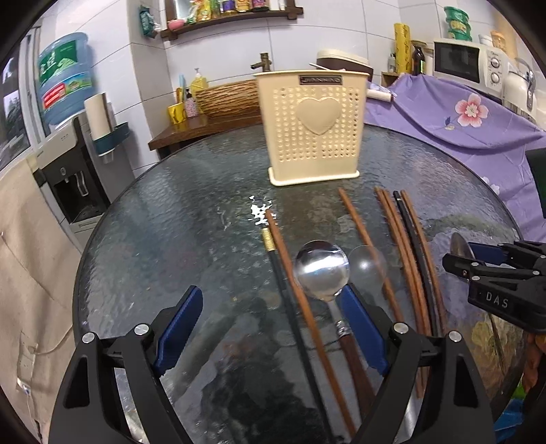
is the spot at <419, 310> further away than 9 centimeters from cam yes
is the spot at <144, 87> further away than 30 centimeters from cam yes
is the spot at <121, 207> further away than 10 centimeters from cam yes
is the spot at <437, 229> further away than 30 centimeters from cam no
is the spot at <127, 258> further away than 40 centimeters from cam no
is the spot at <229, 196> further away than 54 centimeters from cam no
